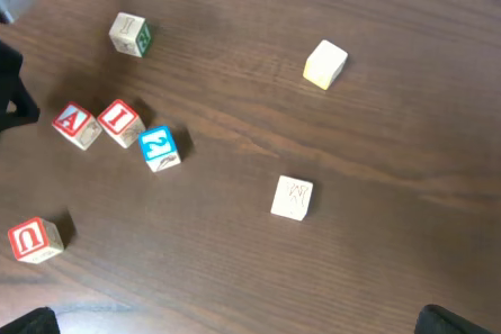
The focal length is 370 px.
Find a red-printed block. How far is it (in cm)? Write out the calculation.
Position in the image: (34, 236)
Endpoints: (27, 221), (43, 260)
Size in pixels = √((43 - 27)² + (260 - 221)²) = 42 px
True size ≈ 3.8 cm
Depth = focal length × true size / size in pixels = 370 × 3.8 / 42 = 33.5 cm
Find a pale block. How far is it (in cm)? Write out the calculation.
Position in the image: (292, 201)
Endpoints: (287, 216), (297, 179)
Size in pixels = √((297 - 287)² + (216 - 179)²) = 38 px
True size ≈ 3.4 cm
Depth = focal length × true size / size in pixels = 370 × 3.4 / 38 = 33.1 cm
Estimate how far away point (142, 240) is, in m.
0.348
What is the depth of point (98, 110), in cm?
38.8
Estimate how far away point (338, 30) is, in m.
0.406
